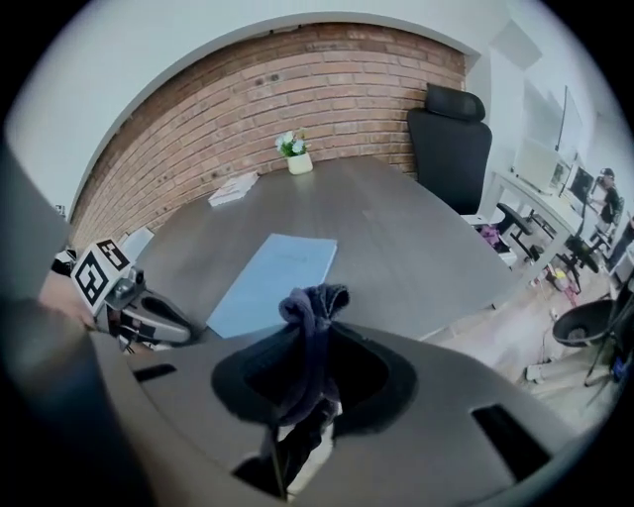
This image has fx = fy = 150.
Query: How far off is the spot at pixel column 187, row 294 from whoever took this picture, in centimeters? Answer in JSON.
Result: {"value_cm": 25.2}
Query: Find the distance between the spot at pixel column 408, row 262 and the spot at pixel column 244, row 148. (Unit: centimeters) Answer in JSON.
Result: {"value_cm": 84.7}
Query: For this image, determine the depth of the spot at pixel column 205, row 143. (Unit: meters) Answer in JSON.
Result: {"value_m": 0.563}
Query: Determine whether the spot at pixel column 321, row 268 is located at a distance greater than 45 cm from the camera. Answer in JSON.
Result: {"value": false}
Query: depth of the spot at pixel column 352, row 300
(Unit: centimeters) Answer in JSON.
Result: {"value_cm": 19.8}
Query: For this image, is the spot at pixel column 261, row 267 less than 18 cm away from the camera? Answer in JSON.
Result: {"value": false}
